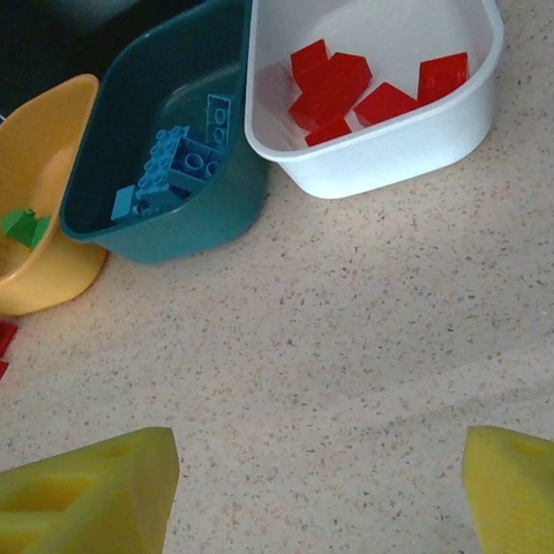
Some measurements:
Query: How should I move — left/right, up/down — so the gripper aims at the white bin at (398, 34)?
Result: Right: 6.9 cm, up: 9.2 cm.
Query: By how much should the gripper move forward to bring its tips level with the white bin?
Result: Approximately 35.7 cm.
